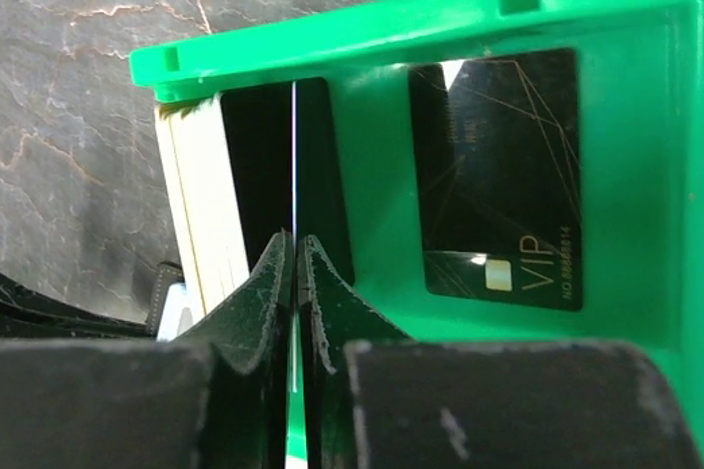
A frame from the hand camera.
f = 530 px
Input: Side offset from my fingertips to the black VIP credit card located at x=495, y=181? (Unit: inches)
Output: right by 2.7 inches
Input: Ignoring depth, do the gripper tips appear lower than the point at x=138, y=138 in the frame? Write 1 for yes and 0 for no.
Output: 1
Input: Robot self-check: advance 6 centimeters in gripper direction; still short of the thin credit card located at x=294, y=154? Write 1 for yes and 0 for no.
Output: 0
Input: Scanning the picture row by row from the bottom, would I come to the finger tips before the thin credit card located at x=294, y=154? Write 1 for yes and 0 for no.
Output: 1
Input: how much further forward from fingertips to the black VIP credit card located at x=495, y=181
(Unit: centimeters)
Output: 3.1 centimeters
